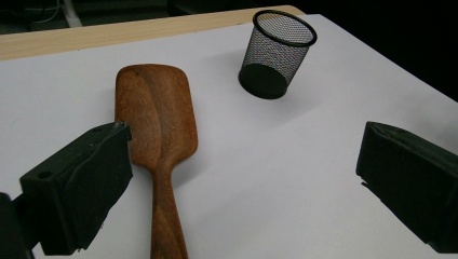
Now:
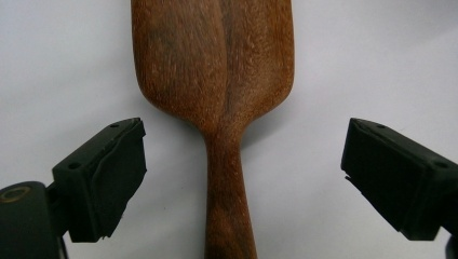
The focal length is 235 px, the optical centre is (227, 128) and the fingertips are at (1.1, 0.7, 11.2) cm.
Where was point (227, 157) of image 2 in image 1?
[163, 180]
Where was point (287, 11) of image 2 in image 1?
[191, 113]
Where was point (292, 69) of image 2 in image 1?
[195, 138]
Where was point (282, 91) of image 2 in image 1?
[191, 147]
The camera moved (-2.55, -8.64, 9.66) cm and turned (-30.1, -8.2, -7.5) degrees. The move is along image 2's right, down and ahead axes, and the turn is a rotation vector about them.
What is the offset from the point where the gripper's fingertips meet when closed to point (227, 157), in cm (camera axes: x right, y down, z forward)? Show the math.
Same point in image 1: (163, 180)
Lens distortion: small
Without the rotation = (163, 180) rotated by (30.1, 8.2, 7.5) degrees = (199, 47)
Shift in y = 47 - 157 = -110 px
Pixels from centre = 47 - 128 = -81 px
Depth = (focal length · move down - pixels from centre · move ahead) / shift = (235 · (-8.64) - (-81) · 9.66) / (-110) = (-2030.4 - (-782.46)) / (-110) = -1247.94 / (-110) = 11.3 cm
Right of the camera = (x - centre x) · depth / focal length = (227 - 227) · 11.3 / 235 = 0.0 cm
Down from the camera = (y - centre y) · depth / focal length = (157 - 128) · 11.3 / 235 = 1.4 cm
Offset = (right, down, depth) - fingertips = (0.0, 1.4, 11.3) - (1.1, 0.7, 11.2) = (-1.1, 0.7, 0.1) cm
Between the fingers? yes
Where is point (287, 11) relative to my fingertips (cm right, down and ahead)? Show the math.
Same point in image 1: (191, 113)
Lens distortion: small
Without the rotation = (191, 113) rotated by (30.1, 8.2, 7.5) degrees = (234, -31)
Shift in x = 234 - 287 = -53 px
Pixels from centre = 234 - 227 = 7 px
Depth = (focal length · move right - pixels from centre · move ahead) / shift = (235 · (-2.55) - 7 · 9.66) / (-53) = (-599.25 - 67.62) / (-53) = -666.87 / (-53) = 12.6 cm
Right of the camera ≈ 3.3 cm
Down from the camera ≈ -6.4 cm
Offset = (right, down, depth) - fingertips = (3.3, -6.4, 12.6) - (1.1, 0.7, 11.2) = (2.2, -7.1, 1.4) cm
Between the fingers? no
